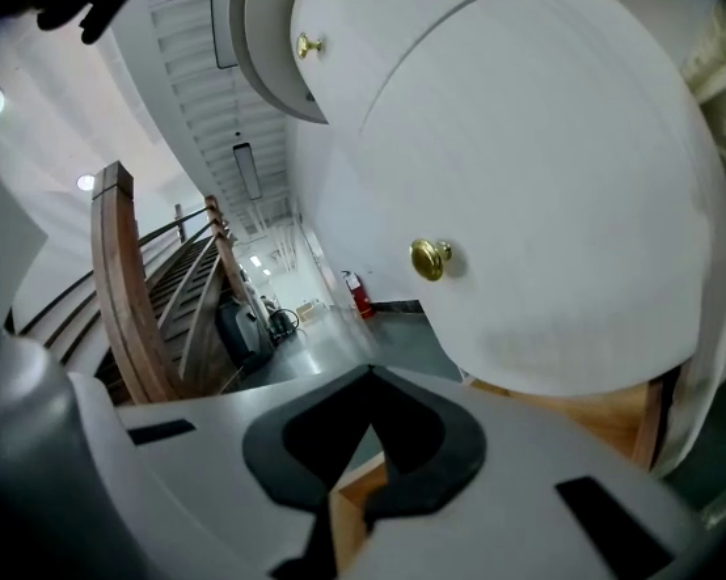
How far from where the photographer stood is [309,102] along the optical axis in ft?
0.949

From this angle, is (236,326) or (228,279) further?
(228,279)

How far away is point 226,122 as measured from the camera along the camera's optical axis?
1569 millimetres

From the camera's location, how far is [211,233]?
2.361 meters

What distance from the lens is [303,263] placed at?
13.909 ft

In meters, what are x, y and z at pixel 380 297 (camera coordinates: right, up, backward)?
(0.150, -0.068, -1.685)

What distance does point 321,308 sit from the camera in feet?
14.065

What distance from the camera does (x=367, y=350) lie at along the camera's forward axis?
110.3 centimetres

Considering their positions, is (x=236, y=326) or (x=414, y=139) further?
(x=236, y=326)

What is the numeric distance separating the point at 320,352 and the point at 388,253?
90.8 centimetres

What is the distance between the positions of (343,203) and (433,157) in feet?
5.037

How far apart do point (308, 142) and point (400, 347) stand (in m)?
1.952

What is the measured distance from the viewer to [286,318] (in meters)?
3.614

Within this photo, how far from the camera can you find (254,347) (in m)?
1.883

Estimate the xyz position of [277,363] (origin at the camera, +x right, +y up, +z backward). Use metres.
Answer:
(-0.789, -0.680, -1.725)

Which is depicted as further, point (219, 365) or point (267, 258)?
point (267, 258)

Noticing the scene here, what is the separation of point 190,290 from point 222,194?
190.5 centimetres

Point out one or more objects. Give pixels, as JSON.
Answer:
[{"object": "wooden stair rail", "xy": [123, 282]}]
